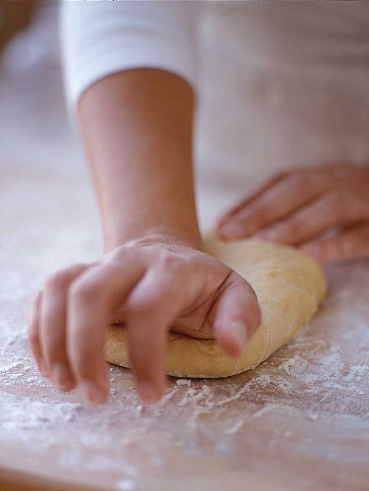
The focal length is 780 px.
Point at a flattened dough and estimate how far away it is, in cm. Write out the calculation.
Position in the image: (276, 298)
Edges: (121, 364), (315, 263)
Apparent size = √((315 − 121)² + (364 − 263)²) = 219 px
True size ≈ 15.5 cm
Distance = focal length × true size ÷ apparent size = 780 × 15.5 ÷ 219 = 55.2 cm
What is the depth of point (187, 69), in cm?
66.9
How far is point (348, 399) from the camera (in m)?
0.479
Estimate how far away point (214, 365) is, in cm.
47.9
